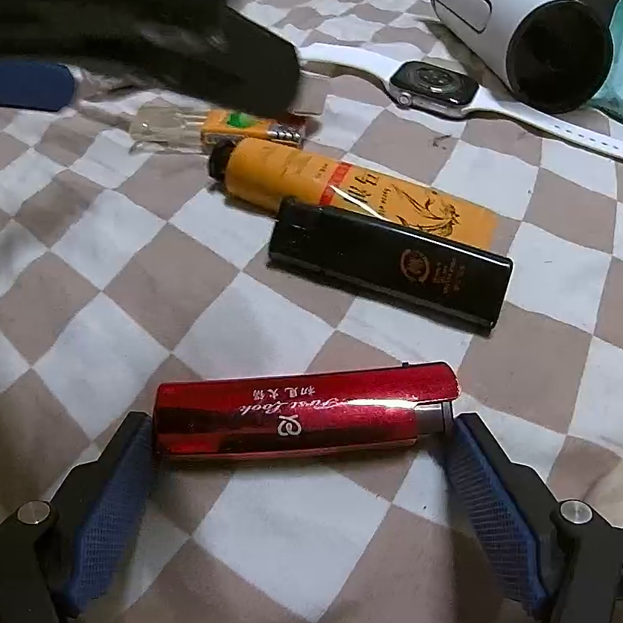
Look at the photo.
> Suppose you skip the orange tube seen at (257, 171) except when it is farther from the camera than the shiny red metallic lighter. Do you skip the orange tube? Return JSON.
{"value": "no"}
> If a photographer sorted just the orange tube and the shiny red metallic lighter into near and far layers, would the shiny red metallic lighter go in the background or the foreground? Return JSON.
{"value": "the foreground"}
